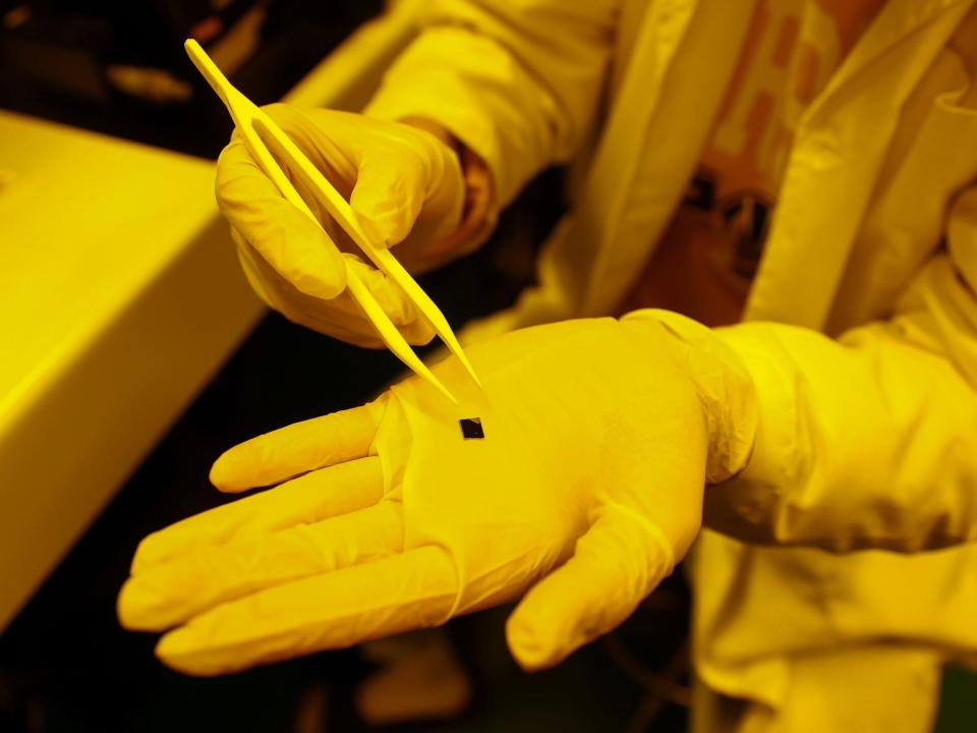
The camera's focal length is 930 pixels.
straight-line distance the latex glove at pixel (455, 502) to the tweezers at pixel (339, 210):
0.097 meters
width of the latex glove at pixel (455, 502) in scene:
0.085 meters
the tweezers at pixel (339, 210) estimated length:
0.138 meters
